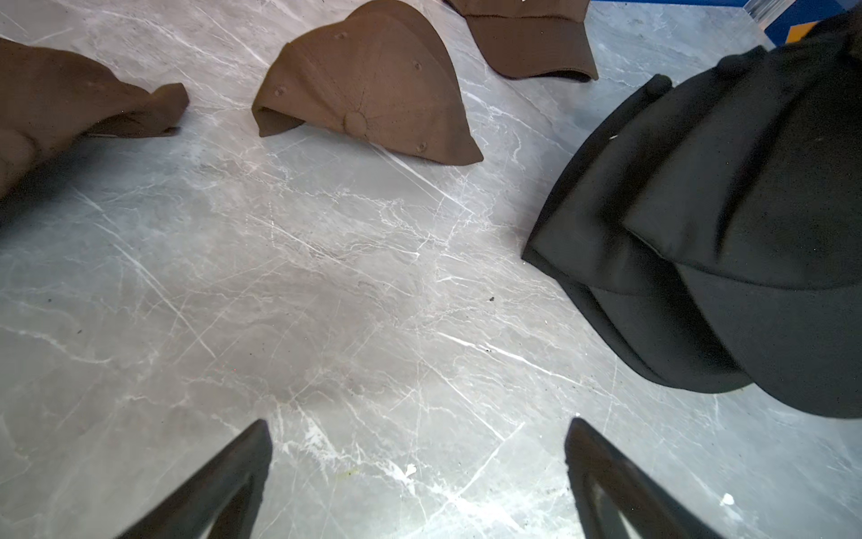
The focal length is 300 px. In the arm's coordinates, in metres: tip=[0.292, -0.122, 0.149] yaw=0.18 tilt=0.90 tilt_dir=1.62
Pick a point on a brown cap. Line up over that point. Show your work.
Brown cap: at (363, 77)
Going straight down, the gripper lands at: (391, 420)
Error right in the picture ≈ -0.034 m
Error up in the picture ≈ 0.202 m
Picture right, in the arm's axes = (cos(yaw), sin(yaw)) = (cos(0.18), sin(0.18)) = (0.984, 0.179)
Picture up, in the arm's axes = (-sin(yaw), cos(yaw)) = (-0.179, 0.984)
Move = error right × picture right + error up × picture up = -0.034 × (0.984, 0.179) + 0.202 × (-0.179, 0.984) = (-0.070, 0.193) m
Target = tip + move = (0.292, -0.122) + (-0.070, 0.193) = (0.222, 0.071) m
Length of the move = √((-0.070)² + 0.193²) = 0.205 m
Lined up to begin with (within 0.02 m)? 0.205 ≥ 0.02, so no
